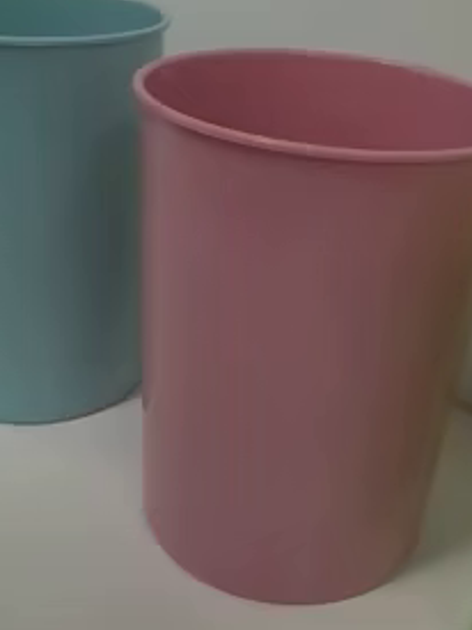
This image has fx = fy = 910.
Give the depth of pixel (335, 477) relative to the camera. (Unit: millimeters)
I'd say 385 millimeters.
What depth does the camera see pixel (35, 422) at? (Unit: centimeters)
Its depth is about 53.2 centimeters.
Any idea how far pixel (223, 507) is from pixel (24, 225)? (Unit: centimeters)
Somewhere around 18.3 centimeters.
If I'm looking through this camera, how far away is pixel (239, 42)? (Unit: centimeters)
Looks like 63.3 centimeters.
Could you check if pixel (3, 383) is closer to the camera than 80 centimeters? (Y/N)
Y.
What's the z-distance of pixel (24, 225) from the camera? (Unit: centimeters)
The camera is 47.4 centimeters from pixel (24, 225).
